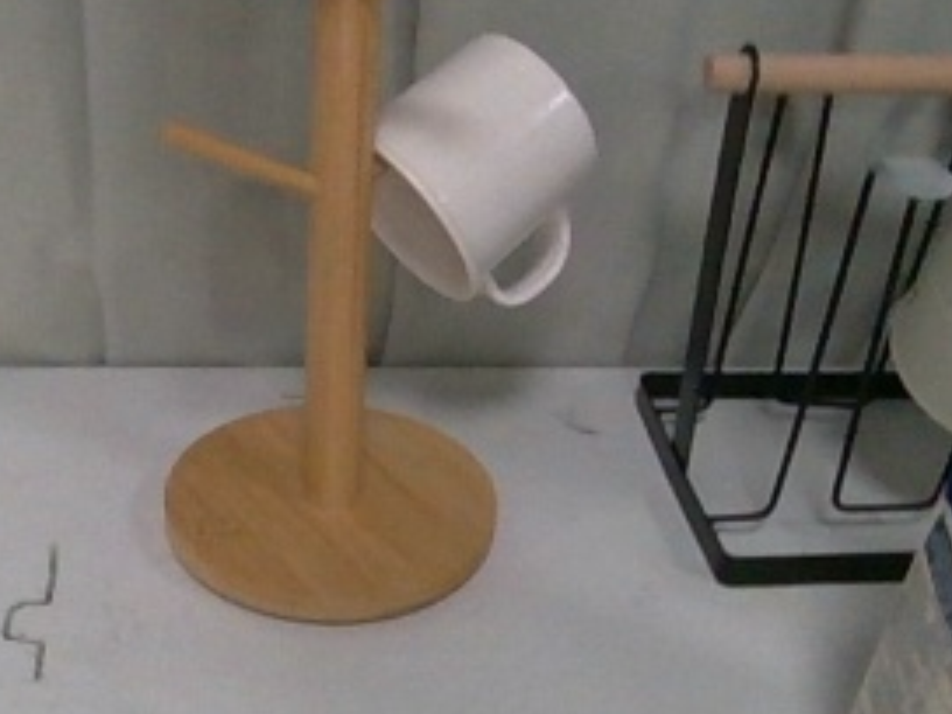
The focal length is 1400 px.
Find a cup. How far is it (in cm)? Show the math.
Location: (488, 145)
Edge pixels: (401, 261), (569, 93)
Size in pixels = sqrt((569 - 401)^2 + (261 - 93)^2) = 238 px
Actual size ≈ 8.5 cm
Depth = focal length * actual size / size in pixels = 1400 * 8.5 / 238 = 50.0 cm
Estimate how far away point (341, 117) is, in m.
0.443
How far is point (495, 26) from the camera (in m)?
0.522
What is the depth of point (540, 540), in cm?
53.2
